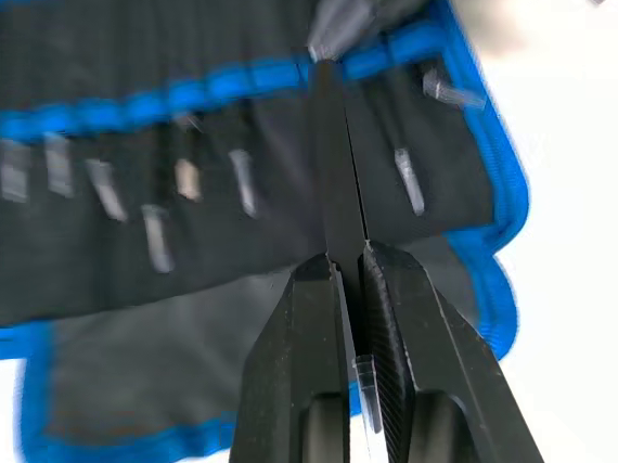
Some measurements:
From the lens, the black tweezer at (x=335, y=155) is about 0.108 metres away.
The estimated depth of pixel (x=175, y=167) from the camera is 0.174 metres.
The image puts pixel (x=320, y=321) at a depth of 0.069 metres.
